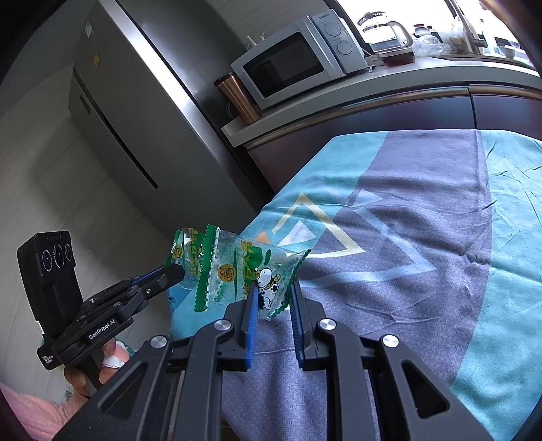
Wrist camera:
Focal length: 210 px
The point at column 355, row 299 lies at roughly 0.15 metres from the camera.
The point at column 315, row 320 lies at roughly 0.08 metres from the camera.
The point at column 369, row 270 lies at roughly 0.16 metres from the camera.
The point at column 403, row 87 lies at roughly 0.31 metres from the camera.
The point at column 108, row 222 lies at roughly 1.03 metres from the camera.
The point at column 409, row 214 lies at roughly 0.17 metres from the camera.
